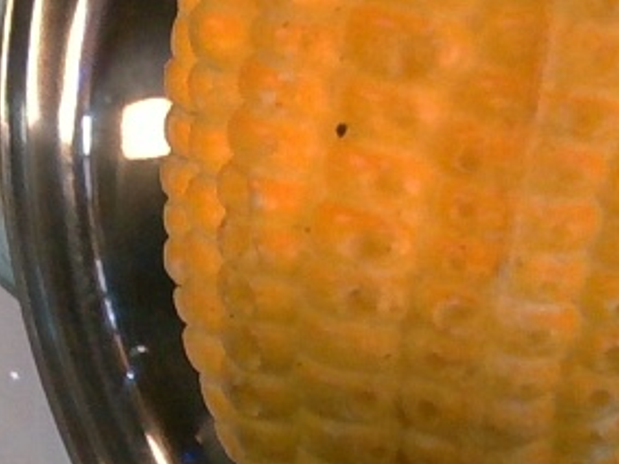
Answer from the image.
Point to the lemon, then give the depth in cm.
I can't find the lemon in this picture.
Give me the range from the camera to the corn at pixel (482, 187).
~6.0 centimetres.
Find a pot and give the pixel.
(84, 233)
